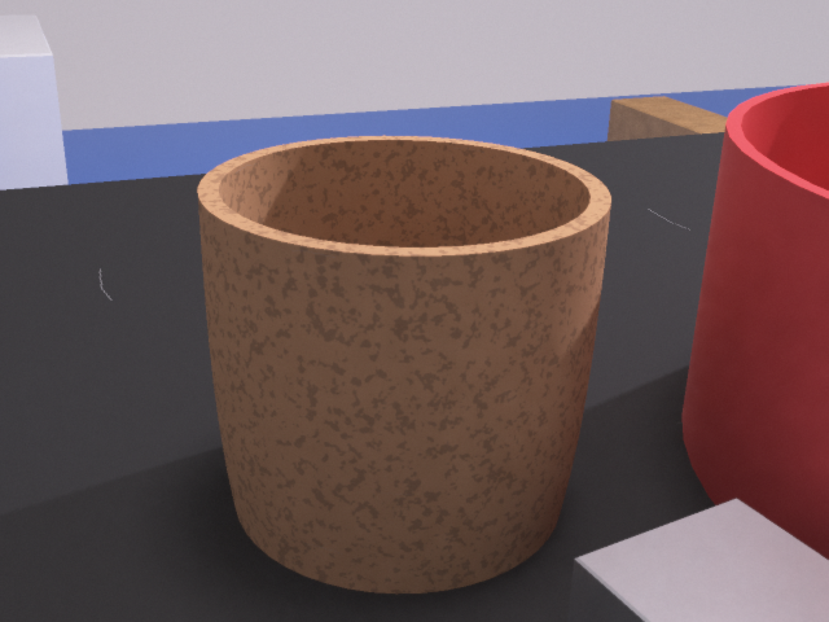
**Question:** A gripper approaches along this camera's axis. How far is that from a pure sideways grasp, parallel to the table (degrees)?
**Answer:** 24

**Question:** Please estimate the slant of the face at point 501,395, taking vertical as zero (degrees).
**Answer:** 1

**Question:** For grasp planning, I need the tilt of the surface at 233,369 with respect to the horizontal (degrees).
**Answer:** 88

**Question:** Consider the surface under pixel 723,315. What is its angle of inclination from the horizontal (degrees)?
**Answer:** 90

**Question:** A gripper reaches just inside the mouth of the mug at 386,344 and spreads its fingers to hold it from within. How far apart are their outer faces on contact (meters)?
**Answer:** 0.087

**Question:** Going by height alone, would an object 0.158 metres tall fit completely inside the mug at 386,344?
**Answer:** no

